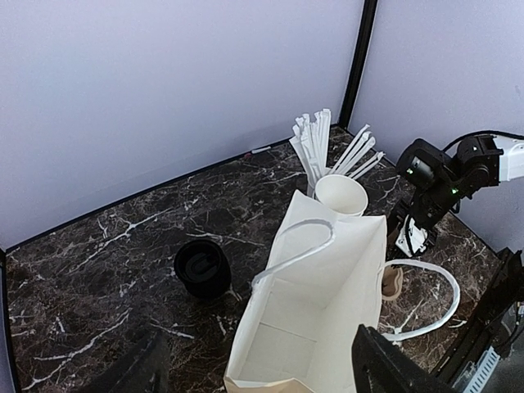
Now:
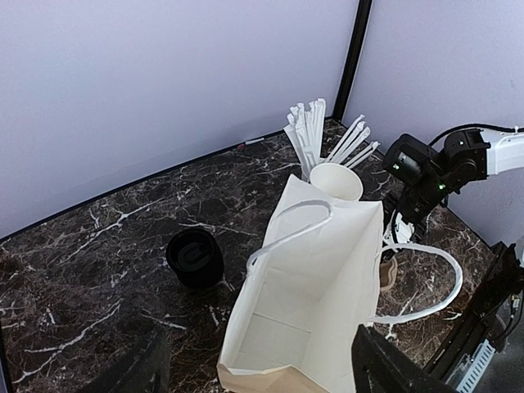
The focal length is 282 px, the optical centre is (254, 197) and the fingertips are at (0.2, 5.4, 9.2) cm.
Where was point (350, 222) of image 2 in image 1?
[353, 236]
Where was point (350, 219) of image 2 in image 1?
[354, 233]
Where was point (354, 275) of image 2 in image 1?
[358, 287]
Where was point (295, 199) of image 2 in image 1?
[300, 216]
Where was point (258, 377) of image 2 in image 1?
[263, 389]
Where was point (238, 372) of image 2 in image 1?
[244, 385]
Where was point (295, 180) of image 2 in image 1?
[300, 196]
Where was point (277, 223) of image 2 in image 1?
[282, 240]
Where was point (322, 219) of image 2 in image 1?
[323, 242]
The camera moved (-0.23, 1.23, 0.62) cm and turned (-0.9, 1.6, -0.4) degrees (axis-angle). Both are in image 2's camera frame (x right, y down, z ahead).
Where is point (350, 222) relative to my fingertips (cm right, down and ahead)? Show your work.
In image 1: (353, 236)
Lens distortion: small
With the camera's turn undone = (353, 236) rotated by (0.9, -1.6, 0.4) degrees = (344, 232)
Shift in y = 232 − 222 = 10 px
Pixels from centre = 232 − 197 = 35 px
Depth = (focal length × move down − pixels from centre × move ahead) ÷ shift = (282 × 1.23 − 35 × 0.62) ÷ 10 = (346.86 − 21.7) ÷ 10 = 325.16 ÷ 10 = 32.5 cm
Right of the camera ≈ 11.4 cm
Down from the camera ≈ 3.0 cm
From the fingertips = (right, down, depth) − fingertips = (11.4, 3.0, 32.5) − (0.2, 5.4, 9.2) = (11.2, -2.4, 23.3) cm
Between the fingers? no
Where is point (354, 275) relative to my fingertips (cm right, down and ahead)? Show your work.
In image 1: (358, 287)
Lens distortion: too large to triangulate
Depth ≈ 32.5 cm
Right of the camera ≈ 12.3 cm
Down from the camera ≈ 9.7 cm
From the fingertips = (right, down, depth) − fingertips = (12.3, 9.7, 32.5) − (0.2, 5.4, 9.2) = (12.1, 4.3, 23.3) cm
Between the fingers? no
